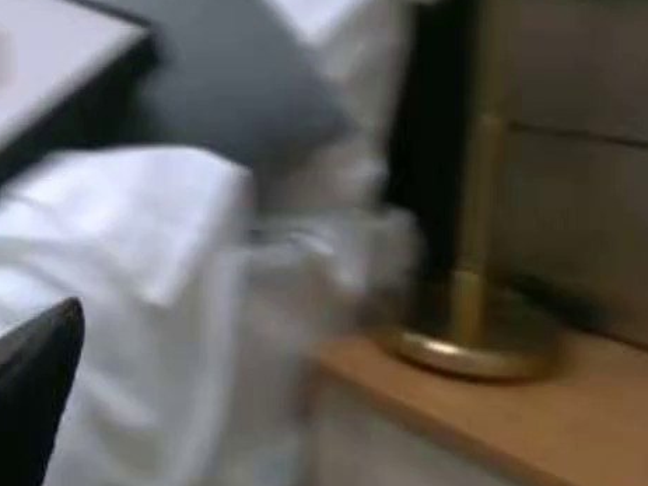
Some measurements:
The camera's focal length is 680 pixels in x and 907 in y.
Prompt: Which is closer to where the photo was taken from, point [629, 308] or point [56, 264]?
Response: Weighing point [629, 308] against point [56, 264] for camera distance, the nearer is point [56, 264].

Prompt: I want to know how far point [581, 425] is from the camera.
Response: Point [581, 425] has a depth from the camera of 0.637 m.

Prompt: Which is at a greater distance from the camera, point [532, 140] or point [480, 387]?
Response: Measured from the camera, the farther of point [532, 140] and point [480, 387] is point [532, 140].

Prompt: How far off is point [619, 279] from whoever took this picture?
Response: Seen from the camera, point [619, 279] lies at a depth of 0.853 m.

Prompt: Looking at this photo, what's the depth of point [440, 147]?
Response: From the lens, point [440, 147] is about 0.961 m away.

